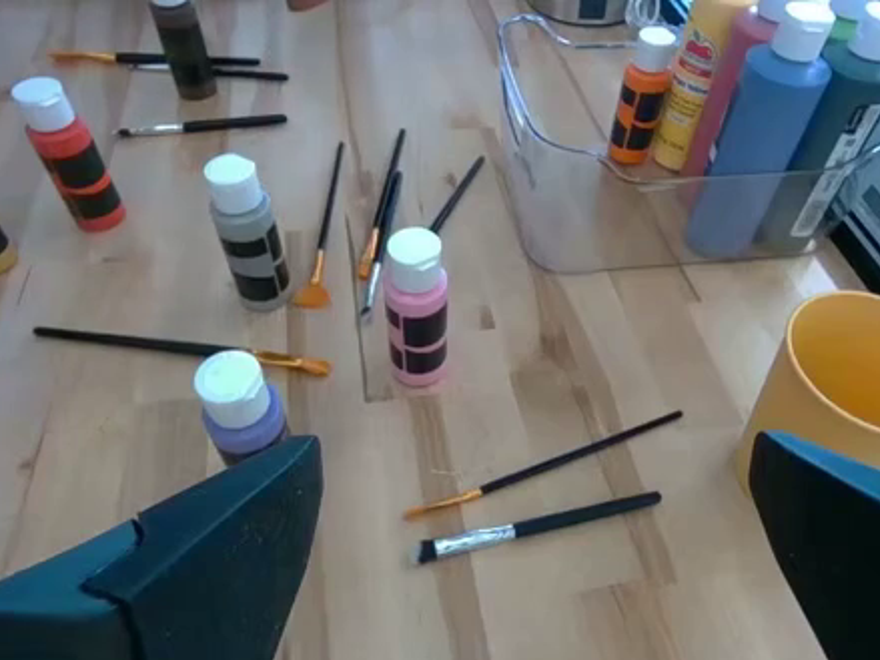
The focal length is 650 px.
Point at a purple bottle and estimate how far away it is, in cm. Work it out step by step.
Location: (243, 414)
Opposite edges: (203, 420), (271, 386)
Size in the image = sqrt((271 - 203)^2 + (420 - 386)^2) = 76 px
Physical size ≈ 3.0 cm
Depth = focal length * physical size / size in the image = 650 * 3.0 / 76 = 25.7 cm
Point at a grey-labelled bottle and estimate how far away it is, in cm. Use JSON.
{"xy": [239, 199], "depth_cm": 35.2}
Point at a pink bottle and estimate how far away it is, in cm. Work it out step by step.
Location: (417, 273)
Opposite edges: (385, 306), (446, 306)
Size in the image = 446 - 385 = 61 px
Physical size ≈ 3.1 cm
Depth = focal length * physical size / size in the image = 650 * 3.1 / 61 = 33.0 cm
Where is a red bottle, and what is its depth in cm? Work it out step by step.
Location: (61, 137)
Opposite edges: (46, 165), (94, 139)
Size in the image = sqrt((94 - 46)^2 + (165 - 139)^2) = 55 px
Physical size ≈ 3.3 cm
Depth = focal length * physical size / size in the image = 650 * 3.3 / 55 = 39.0 cm
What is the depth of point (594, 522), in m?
0.343
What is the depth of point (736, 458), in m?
0.367
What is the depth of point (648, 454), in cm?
37.0
